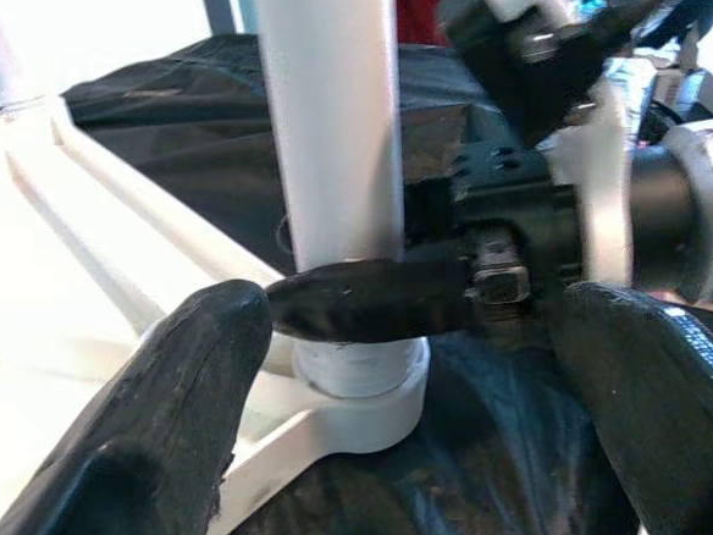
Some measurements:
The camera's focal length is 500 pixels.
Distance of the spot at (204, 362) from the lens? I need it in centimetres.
7.2 cm, roughly.

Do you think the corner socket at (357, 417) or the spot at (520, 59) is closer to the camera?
Looks like the spot at (520, 59).

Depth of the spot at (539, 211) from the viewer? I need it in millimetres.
Somewhere near 139 mm.

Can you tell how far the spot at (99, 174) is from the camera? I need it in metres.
Looks like 0.370 m.

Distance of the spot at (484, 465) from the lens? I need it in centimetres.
Approximately 19.4 cm.

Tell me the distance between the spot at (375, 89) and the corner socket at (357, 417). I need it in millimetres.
Somewhere around 122 mm.

